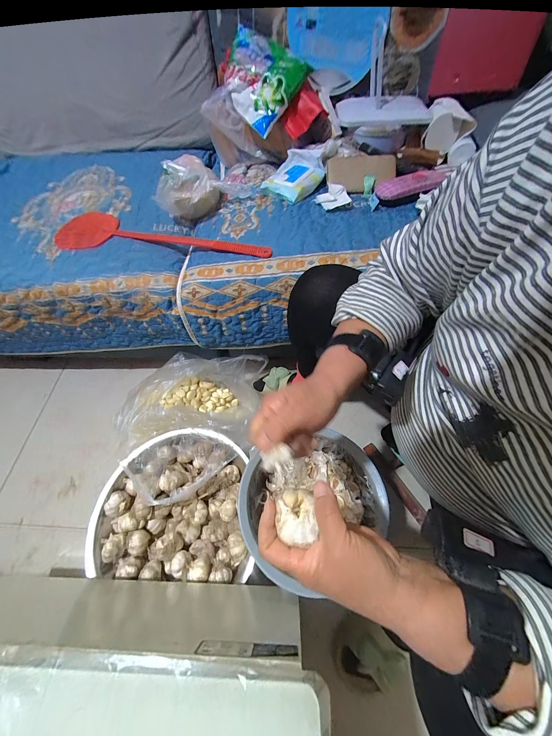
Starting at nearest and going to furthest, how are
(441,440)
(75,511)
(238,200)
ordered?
(441,440), (238,200), (75,511)

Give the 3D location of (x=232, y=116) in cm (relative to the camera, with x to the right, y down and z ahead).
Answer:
(-9.3, -54.3, 54.4)

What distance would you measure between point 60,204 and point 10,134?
0.322 m

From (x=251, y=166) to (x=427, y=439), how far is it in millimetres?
725

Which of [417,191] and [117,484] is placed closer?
[417,191]

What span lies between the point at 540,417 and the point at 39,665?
1.478 feet

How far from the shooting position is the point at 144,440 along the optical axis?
63.3 centimetres

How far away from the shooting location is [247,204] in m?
0.566

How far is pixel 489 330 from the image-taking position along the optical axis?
219mm

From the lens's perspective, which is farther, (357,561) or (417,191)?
(417,191)

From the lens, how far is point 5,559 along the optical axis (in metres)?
0.609

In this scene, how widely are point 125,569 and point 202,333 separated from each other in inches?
20.30

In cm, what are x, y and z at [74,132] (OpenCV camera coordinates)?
(-51.5, -60.1, 64.4)

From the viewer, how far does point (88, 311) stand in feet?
1.908

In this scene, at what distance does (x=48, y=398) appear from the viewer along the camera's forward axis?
0.830 m

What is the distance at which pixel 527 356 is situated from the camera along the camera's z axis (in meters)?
0.200

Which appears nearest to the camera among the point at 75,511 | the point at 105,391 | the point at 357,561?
the point at 357,561

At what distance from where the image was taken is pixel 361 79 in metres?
0.569

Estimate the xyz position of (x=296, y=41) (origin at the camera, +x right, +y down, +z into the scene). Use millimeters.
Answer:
(42, -667, 515)

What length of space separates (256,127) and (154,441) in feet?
2.443

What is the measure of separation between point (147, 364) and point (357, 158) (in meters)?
0.821

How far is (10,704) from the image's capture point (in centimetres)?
20.3
